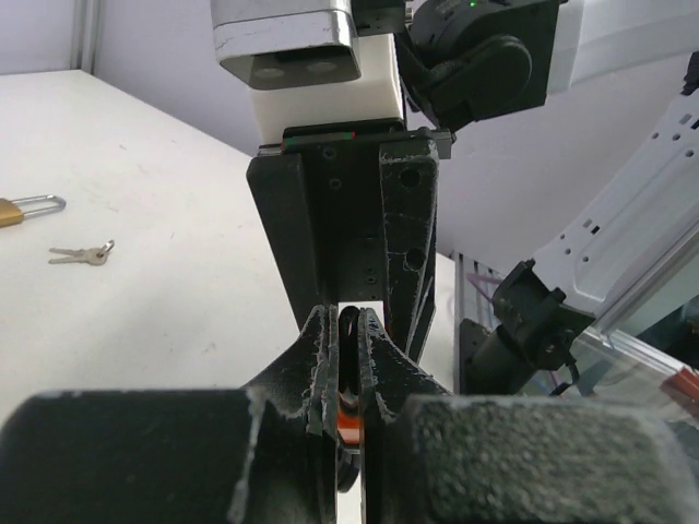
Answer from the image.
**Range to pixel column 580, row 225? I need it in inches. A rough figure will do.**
~15 inches.

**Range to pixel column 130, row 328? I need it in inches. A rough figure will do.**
~14 inches.

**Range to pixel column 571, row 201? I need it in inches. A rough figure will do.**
~27 inches.

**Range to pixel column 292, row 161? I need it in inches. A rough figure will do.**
~6 inches.

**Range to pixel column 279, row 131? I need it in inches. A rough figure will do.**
~7 inches.

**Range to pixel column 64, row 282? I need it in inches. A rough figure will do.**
~14 inches.

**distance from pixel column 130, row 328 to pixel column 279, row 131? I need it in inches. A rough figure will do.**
~10 inches.

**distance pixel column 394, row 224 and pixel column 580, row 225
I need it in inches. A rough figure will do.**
~12 inches.

